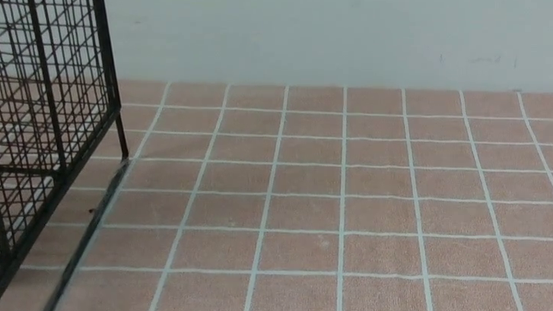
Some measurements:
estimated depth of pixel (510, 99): 22.2 inches
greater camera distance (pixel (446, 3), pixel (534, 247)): Pixel (446, 3)
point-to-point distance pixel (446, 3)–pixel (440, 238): 8.8 inches
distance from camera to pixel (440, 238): 16.1 inches
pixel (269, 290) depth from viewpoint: 14.8 inches
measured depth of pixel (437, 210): 17.1 inches
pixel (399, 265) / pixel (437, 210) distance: 2.5 inches
